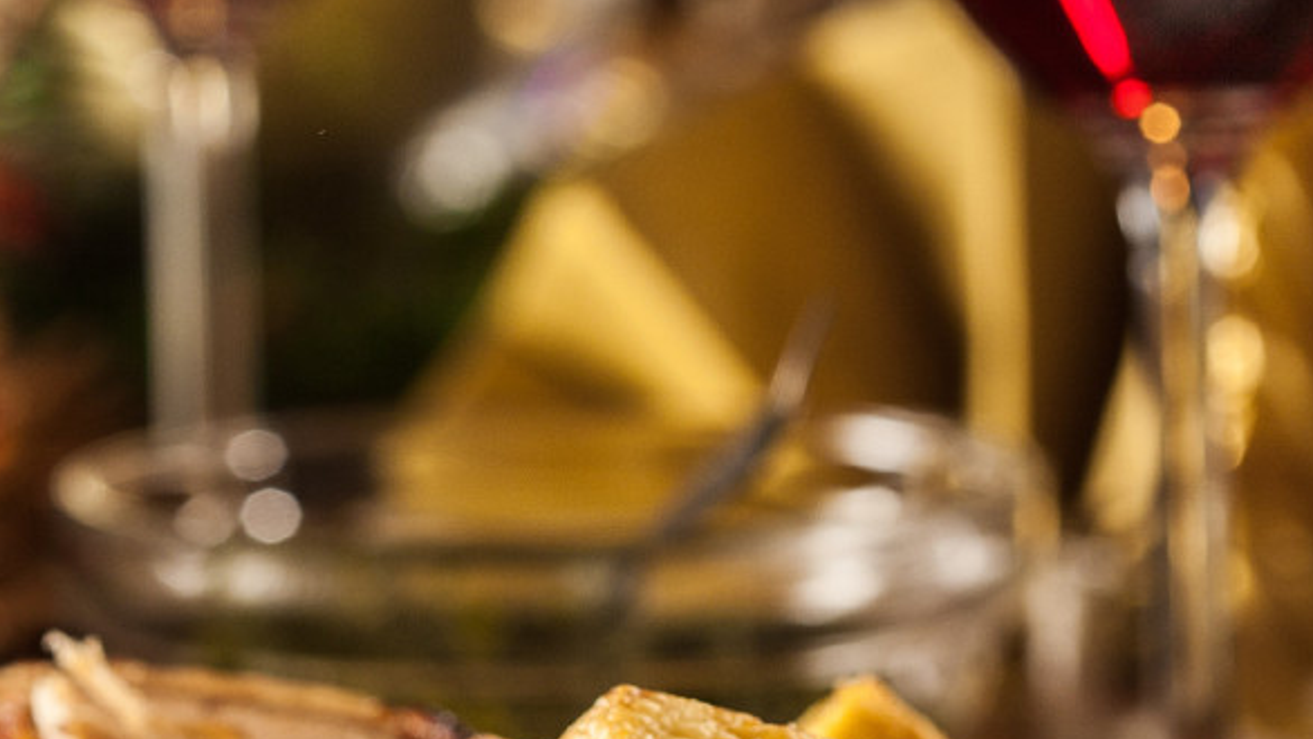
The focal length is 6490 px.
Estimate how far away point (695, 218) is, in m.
0.925
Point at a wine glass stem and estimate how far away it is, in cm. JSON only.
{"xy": [1188, 513], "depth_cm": 77.2}
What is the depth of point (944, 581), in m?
0.790
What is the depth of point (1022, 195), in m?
0.907
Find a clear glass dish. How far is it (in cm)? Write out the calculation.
Location: (556, 583)
Edges: (72, 554), (1027, 567)
Apparent size = √((1027 - 72)² + (567 - 554)²) = 955 px
Real size ≈ 11.9 cm
Depth = focal length × real size / apparent size = 6490 × 11.9 / 955 = 80.9 cm
